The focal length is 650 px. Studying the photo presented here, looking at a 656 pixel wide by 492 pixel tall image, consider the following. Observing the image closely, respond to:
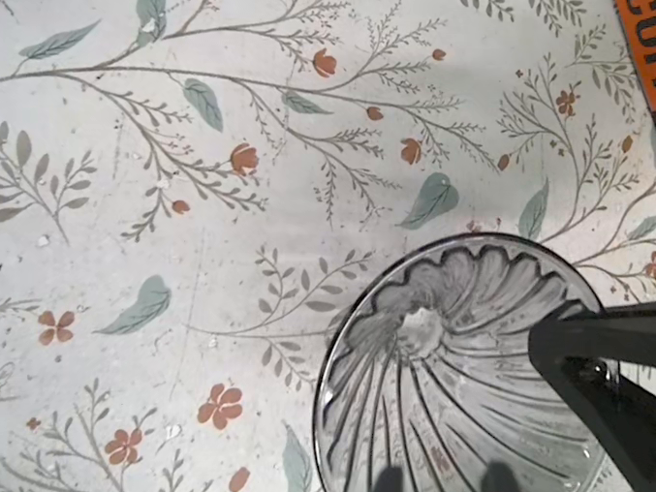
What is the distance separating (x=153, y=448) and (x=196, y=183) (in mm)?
96

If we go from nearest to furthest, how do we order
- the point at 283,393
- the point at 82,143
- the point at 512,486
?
the point at 512,486 → the point at 82,143 → the point at 283,393

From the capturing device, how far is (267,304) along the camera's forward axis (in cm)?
29.2

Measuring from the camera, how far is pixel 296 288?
0.295 meters

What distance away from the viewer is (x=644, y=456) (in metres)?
0.213

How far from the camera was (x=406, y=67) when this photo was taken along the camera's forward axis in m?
0.303

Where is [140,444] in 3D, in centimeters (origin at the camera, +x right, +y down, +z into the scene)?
(-6.8, 6.7, 28.1)

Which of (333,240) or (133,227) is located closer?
(133,227)

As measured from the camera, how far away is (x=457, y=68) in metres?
0.311

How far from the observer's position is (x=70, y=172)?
26.5 centimetres

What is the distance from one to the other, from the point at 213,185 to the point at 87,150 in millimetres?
48

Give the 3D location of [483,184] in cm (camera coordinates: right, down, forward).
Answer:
(7.9, -2.9, 31.9)

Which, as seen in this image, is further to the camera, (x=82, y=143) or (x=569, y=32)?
(x=569, y=32)

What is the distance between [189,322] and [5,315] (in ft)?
0.205

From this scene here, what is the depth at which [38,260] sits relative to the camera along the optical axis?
265mm

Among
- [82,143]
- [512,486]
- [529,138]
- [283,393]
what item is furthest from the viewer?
[529,138]

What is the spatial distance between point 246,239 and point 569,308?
0.440ft

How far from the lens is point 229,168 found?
282 millimetres

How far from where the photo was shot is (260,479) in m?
0.297

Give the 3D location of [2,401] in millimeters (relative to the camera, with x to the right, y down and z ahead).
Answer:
(-111, 48, 266)

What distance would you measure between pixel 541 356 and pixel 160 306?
0.149 m

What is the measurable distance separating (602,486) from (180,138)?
0.273 m

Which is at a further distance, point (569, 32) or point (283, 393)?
point (569, 32)
